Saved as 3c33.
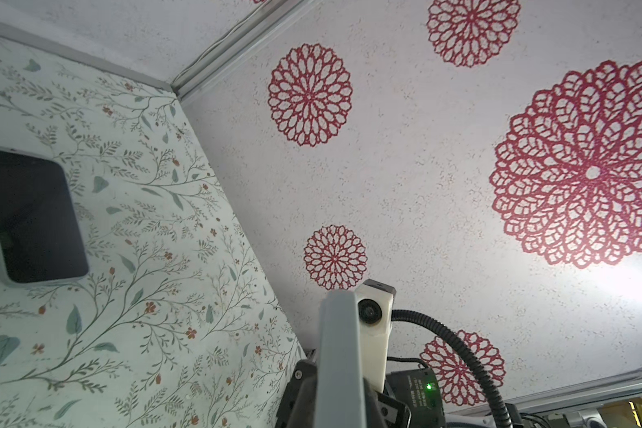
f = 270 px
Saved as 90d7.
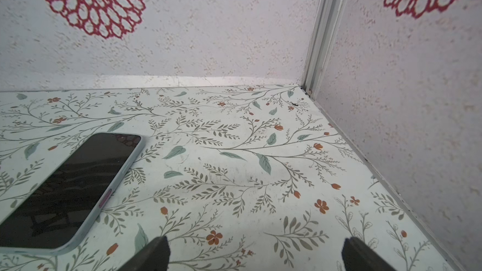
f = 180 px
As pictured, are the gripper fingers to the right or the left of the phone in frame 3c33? right
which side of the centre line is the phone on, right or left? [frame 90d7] left
